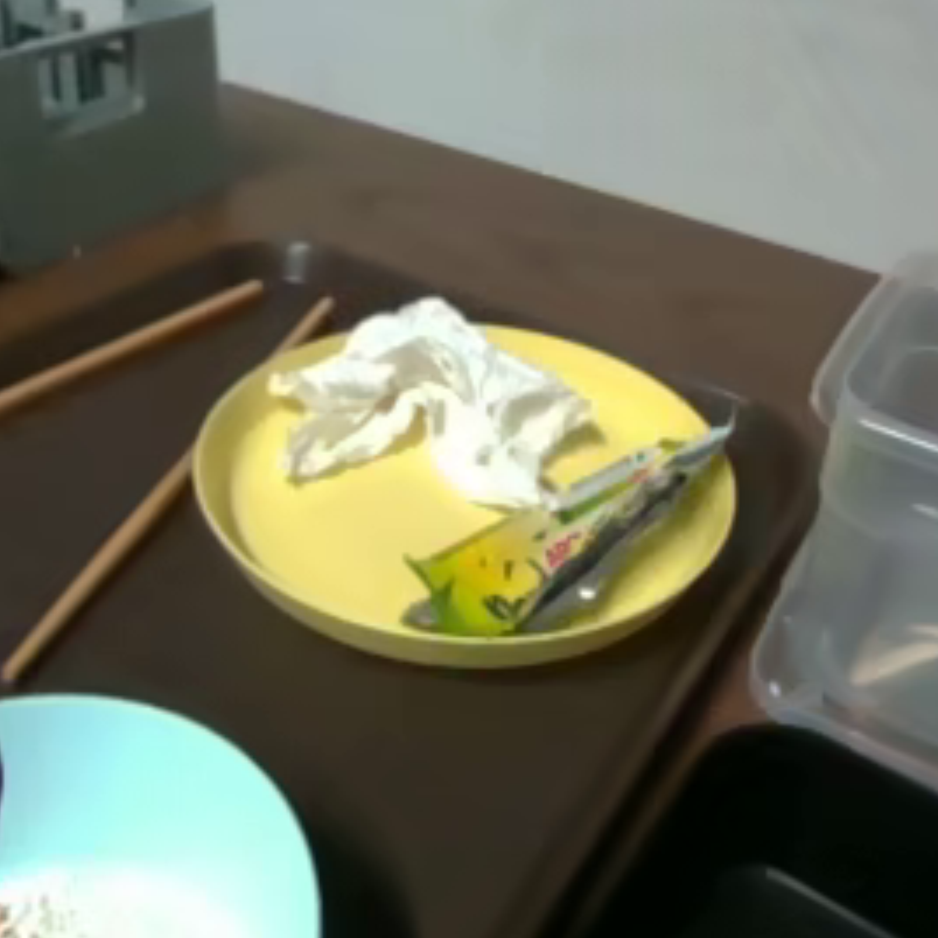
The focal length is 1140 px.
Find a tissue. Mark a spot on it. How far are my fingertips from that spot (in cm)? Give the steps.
Where the fingertips would meet: pixel (529, 769), depth ≈ 9.5 cm
Tissue: pixel (421, 372), depth ≈ 43.3 cm
Ahead = object depth - fingertip depth = 43.3 - 9.5 = 33.8 cm
Right of the fingertips ≈ -4.2 cm
Down from the fingertips ≈ -2.7 cm
Total distance = √(ahead² + right² + down²) = √(33.8² + (-4.2)² + (-2.7)²) = 34.2 cm
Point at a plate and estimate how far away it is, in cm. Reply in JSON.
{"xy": [320, 537], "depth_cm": 37.6}
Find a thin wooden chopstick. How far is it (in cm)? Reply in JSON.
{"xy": [159, 502], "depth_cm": 38.0}
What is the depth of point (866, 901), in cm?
27.1
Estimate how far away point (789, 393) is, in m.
0.50
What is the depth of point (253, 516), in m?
0.38
